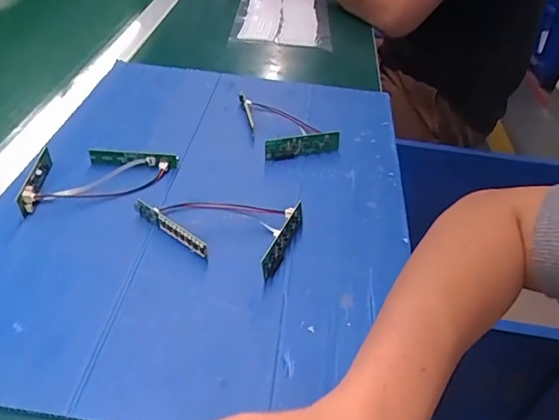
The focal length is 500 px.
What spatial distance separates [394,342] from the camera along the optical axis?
285 mm

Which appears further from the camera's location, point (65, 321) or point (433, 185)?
point (433, 185)

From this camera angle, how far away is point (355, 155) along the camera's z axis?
1.727 feet

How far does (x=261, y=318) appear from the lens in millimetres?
360

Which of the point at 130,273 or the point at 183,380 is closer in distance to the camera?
the point at 183,380

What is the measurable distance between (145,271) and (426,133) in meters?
0.76

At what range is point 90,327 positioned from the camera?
1.138 feet

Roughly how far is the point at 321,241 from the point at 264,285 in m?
0.07

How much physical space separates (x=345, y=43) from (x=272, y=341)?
0.50 meters

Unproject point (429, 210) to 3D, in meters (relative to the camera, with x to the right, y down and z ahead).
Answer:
(0.287, 0.002, 0.955)

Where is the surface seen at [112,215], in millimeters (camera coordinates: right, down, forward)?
(-144, 5, 428)

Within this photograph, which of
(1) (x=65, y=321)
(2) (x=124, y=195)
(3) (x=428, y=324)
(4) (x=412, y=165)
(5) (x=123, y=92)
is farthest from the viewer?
(4) (x=412, y=165)

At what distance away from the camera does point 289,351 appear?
341mm

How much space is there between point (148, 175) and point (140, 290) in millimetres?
135

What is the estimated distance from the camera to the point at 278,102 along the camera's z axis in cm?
59.8

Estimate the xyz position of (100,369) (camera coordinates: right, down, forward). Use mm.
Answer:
(-115, 102, 321)

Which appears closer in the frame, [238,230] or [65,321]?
[65,321]

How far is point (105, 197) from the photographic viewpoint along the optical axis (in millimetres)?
443

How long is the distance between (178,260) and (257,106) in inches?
9.96

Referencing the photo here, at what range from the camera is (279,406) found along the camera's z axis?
12.17 inches

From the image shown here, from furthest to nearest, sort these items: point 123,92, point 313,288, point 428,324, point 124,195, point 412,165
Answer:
1. point 412,165
2. point 123,92
3. point 124,195
4. point 313,288
5. point 428,324

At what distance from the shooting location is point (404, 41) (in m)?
0.94

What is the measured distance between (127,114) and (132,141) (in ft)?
0.14
